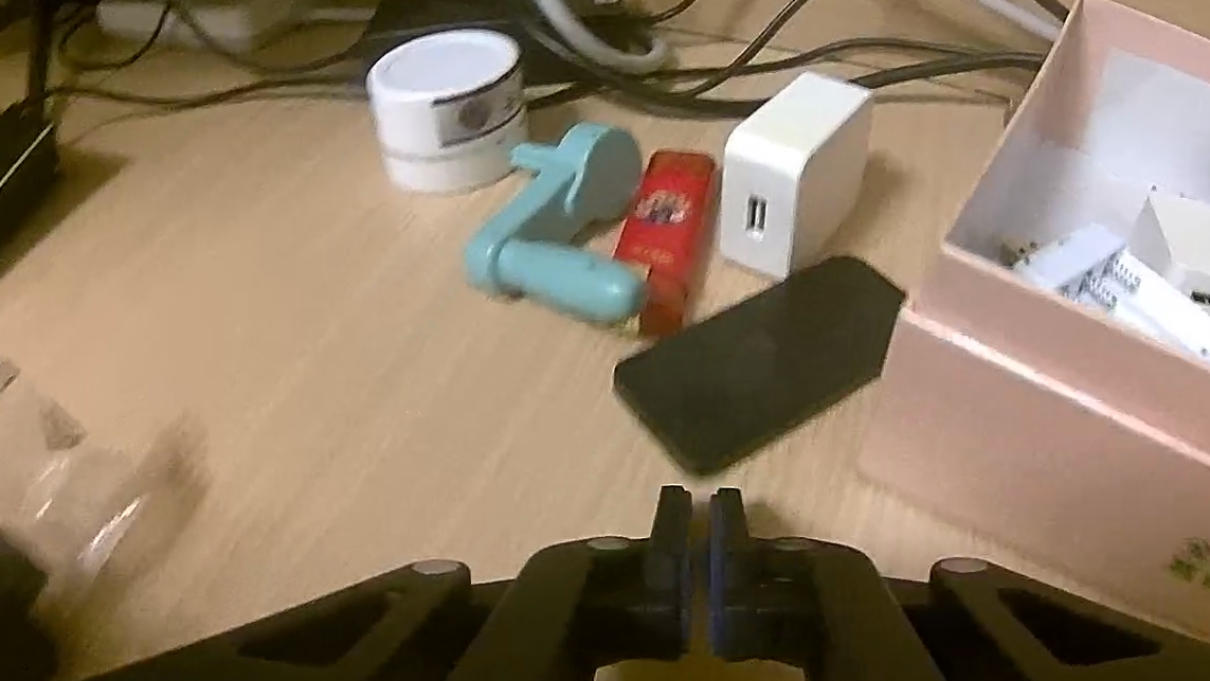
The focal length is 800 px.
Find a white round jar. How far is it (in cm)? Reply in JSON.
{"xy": [446, 109], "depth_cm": 23.3}
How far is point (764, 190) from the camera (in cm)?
20.6
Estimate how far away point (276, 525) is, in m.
0.163
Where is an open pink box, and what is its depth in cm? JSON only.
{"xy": [1160, 432], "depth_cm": 11.7}
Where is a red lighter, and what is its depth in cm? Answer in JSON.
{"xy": [668, 242], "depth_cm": 22.2}
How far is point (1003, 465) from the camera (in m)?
0.144
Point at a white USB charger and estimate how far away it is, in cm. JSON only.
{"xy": [795, 189], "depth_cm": 20.0}
